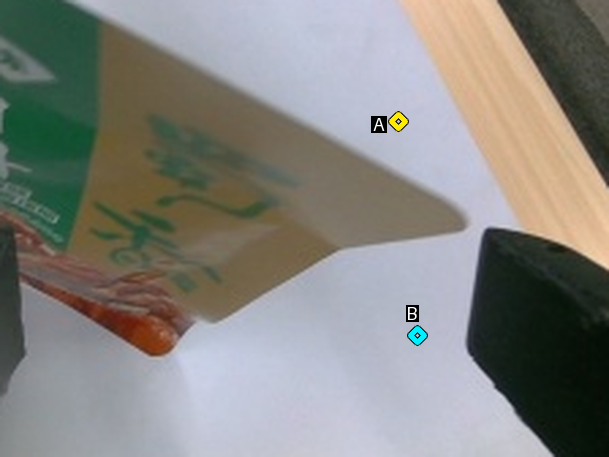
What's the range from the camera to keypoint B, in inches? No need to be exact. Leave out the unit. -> 12
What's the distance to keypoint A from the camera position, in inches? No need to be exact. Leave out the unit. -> 14
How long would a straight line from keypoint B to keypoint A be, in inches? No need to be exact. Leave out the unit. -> 5
